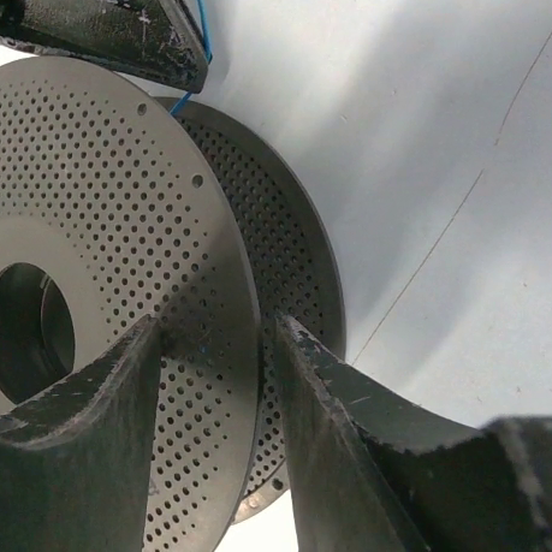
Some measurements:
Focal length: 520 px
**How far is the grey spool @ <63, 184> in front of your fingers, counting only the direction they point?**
46 mm

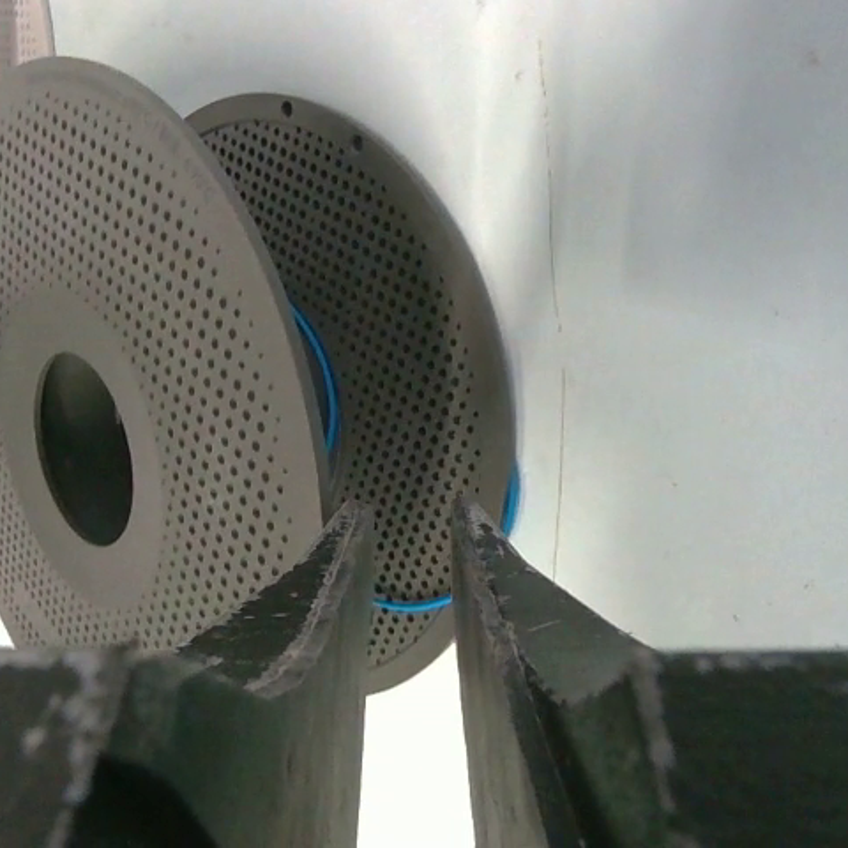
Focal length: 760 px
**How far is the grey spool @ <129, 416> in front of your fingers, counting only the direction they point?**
37 mm

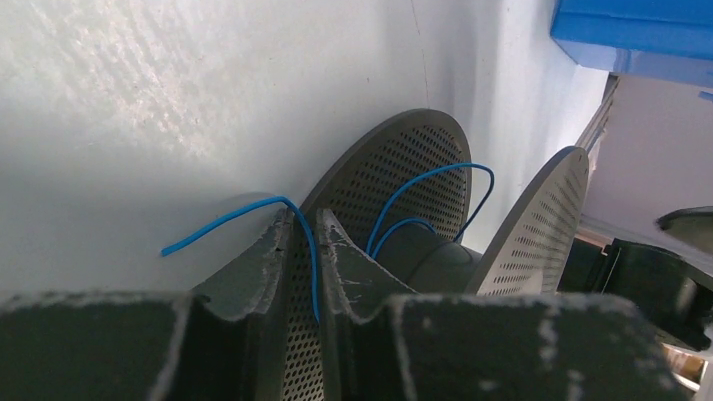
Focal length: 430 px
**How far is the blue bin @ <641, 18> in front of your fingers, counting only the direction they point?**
160 mm

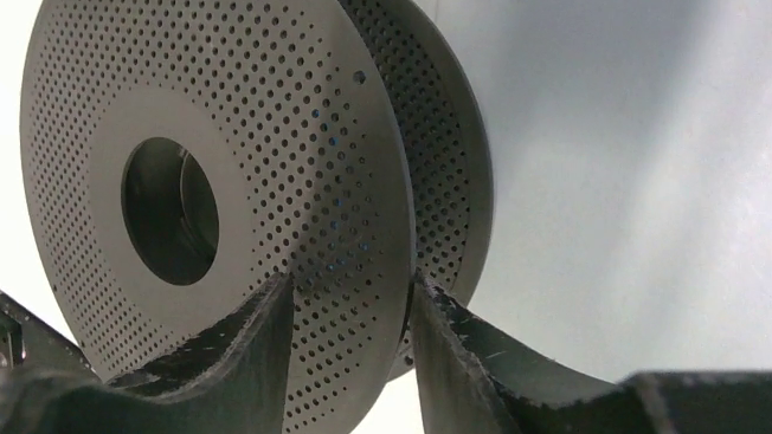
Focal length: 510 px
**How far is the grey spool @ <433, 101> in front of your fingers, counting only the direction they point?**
66 mm

